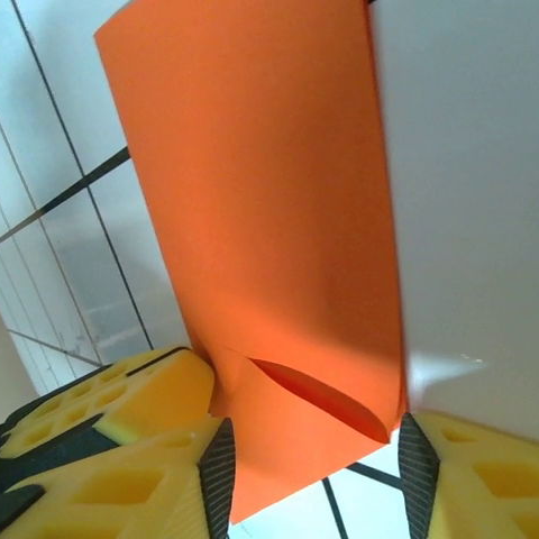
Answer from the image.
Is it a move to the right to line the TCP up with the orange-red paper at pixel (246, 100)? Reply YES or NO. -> NO
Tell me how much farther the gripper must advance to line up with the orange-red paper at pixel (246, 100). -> 3.2 centimetres
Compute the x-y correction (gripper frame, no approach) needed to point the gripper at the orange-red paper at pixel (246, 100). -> 1.5 centimetres to the left; 6.3 centimetres up
